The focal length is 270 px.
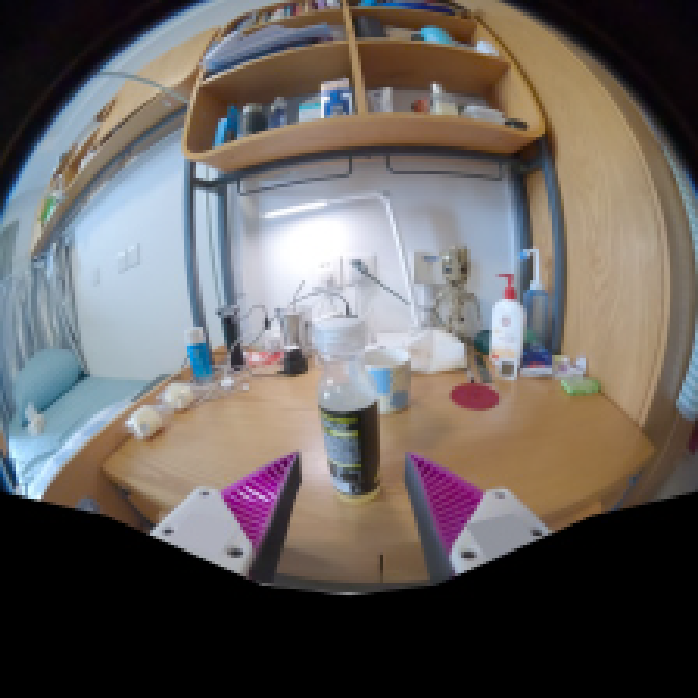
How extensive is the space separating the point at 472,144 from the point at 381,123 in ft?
0.853

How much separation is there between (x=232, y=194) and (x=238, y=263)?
23.2cm

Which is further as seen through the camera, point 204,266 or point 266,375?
point 204,266

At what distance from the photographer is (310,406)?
0.478 meters

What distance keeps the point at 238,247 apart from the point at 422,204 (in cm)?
56.3

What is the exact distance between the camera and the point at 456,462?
31.1 centimetres

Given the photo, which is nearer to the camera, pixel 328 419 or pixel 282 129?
pixel 328 419

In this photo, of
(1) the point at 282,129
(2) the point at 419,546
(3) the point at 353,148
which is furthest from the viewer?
(3) the point at 353,148

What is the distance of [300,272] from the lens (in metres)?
0.759

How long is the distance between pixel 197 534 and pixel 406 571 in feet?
0.675

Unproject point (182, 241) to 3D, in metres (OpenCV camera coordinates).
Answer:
(-0.605, -0.380, 0.784)

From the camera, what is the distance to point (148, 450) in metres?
0.337

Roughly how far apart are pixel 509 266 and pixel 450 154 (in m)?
0.366

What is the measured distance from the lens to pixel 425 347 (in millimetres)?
560

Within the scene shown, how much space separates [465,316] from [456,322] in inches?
5.48

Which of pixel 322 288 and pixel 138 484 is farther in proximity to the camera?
pixel 322 288

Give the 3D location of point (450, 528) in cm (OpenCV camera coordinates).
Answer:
(3.5, 6.4, 7.6)

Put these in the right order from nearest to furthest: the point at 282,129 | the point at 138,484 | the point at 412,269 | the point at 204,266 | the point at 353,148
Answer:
the point at 138,484 < the point at 282,129 < the point at 353,148 < the point at 412,269 < the point at 204,266

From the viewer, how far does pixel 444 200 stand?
2.144ft

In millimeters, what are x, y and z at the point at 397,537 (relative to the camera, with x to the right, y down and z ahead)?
(46, 187, 217)

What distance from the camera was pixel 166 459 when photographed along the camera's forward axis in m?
0.323

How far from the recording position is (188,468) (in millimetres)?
311

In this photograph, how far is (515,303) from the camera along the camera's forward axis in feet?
1.578
